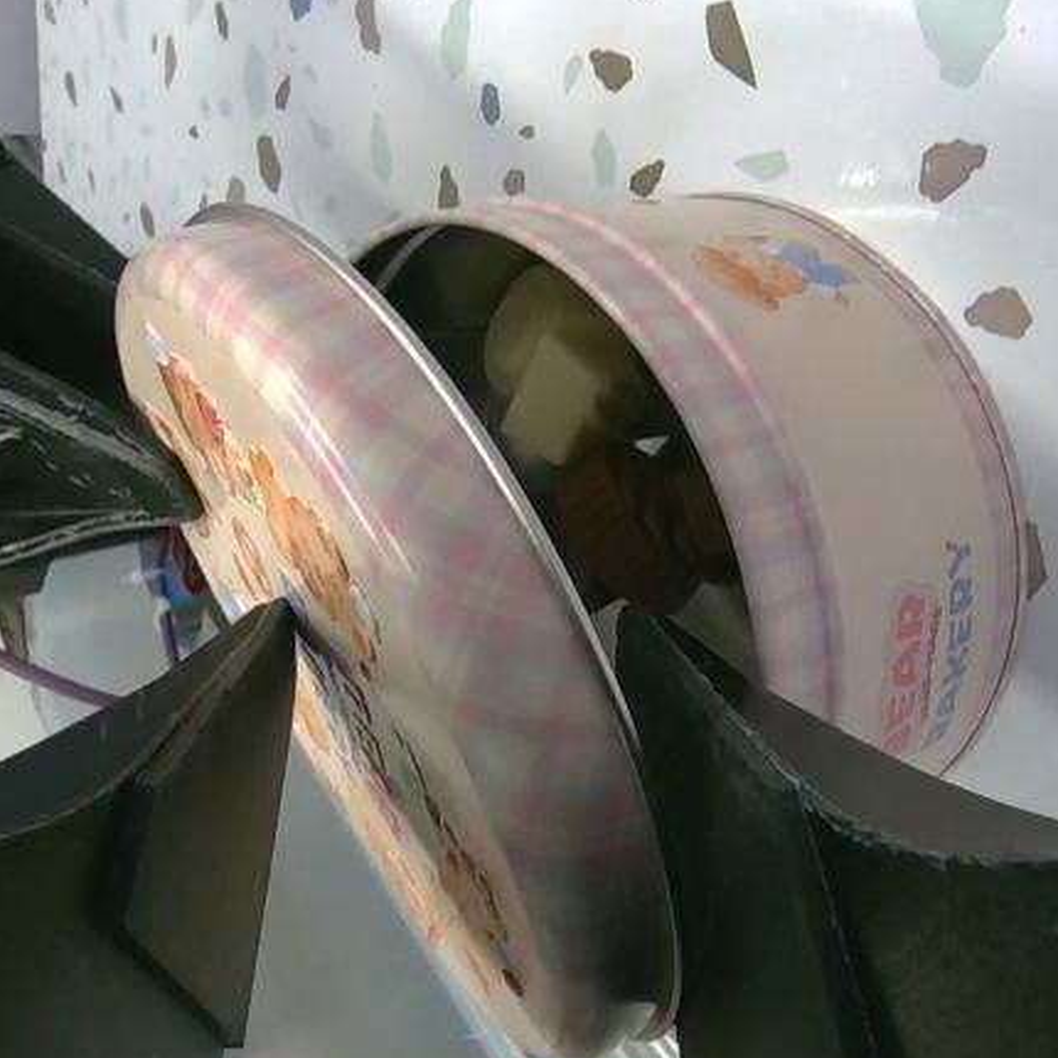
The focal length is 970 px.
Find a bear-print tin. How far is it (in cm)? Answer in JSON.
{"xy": [461, 719], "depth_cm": 9.6}
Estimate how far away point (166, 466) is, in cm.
16.8
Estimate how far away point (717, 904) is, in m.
0.095
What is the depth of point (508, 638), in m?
0.095
